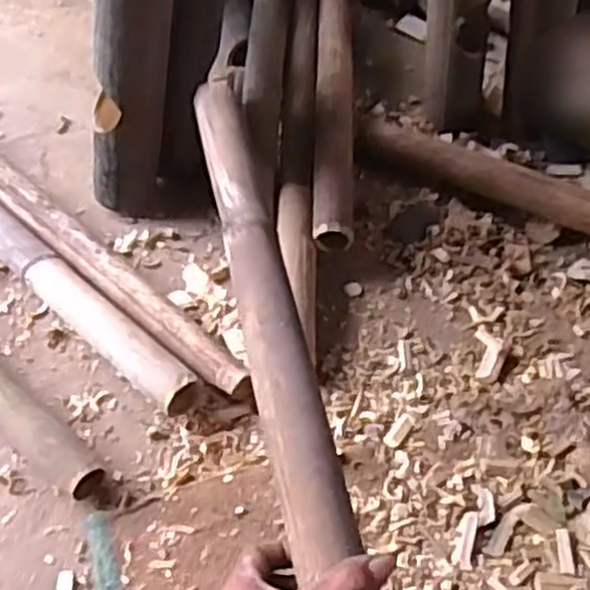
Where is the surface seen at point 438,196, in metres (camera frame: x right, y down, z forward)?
(0.176, -0.120, 0.961)

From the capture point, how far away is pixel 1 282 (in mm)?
897

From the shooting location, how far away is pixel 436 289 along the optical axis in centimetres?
87.9

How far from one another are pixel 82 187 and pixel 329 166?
0.32 m

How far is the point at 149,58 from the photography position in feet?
2.69

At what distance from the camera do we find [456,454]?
2.454 feet

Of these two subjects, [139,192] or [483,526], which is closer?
[483,526]

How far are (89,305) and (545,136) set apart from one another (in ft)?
1.97

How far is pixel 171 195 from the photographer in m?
0.98

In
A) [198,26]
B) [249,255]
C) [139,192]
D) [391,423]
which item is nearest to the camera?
[249,255]

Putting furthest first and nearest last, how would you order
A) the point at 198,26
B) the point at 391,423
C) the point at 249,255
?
the point at 198,26
the point at 391,423
the point at 249,255

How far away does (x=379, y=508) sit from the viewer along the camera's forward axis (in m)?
0.71

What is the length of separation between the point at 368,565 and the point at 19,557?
369 millimetres

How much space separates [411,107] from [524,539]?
0.60 metres

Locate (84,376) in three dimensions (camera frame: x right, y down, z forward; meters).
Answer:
(-0.216, 0.085, 0.817)

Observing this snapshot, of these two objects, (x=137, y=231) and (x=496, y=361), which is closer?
(x=496, y=361)

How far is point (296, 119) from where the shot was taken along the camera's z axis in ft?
3.16

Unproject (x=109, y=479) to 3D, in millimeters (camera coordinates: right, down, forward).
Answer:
(-175, 175, 741)

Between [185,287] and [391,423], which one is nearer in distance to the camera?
[391,423]

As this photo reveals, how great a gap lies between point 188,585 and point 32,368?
29.5cm

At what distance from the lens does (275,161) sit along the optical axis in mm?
945

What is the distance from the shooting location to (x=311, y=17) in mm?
1065

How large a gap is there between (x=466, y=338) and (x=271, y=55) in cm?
44.0
